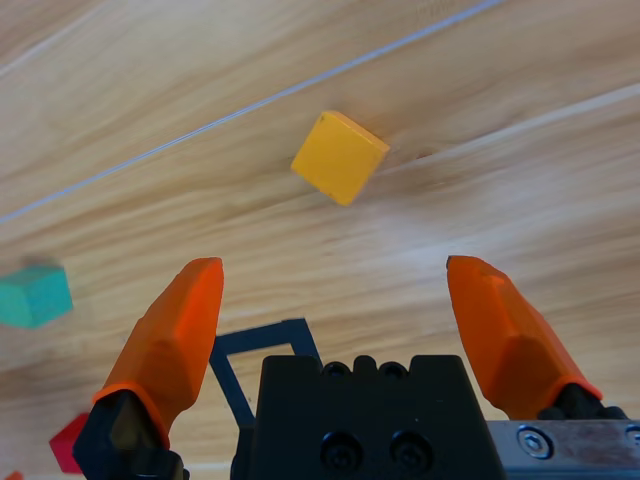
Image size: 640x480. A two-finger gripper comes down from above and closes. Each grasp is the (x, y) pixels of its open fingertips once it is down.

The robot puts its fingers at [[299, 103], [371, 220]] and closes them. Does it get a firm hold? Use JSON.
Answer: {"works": true}

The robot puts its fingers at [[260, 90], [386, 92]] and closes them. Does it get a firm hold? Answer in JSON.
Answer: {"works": false, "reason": "slips"}

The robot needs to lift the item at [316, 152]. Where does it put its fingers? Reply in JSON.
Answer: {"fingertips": [[305, 126], [389, 184]]}

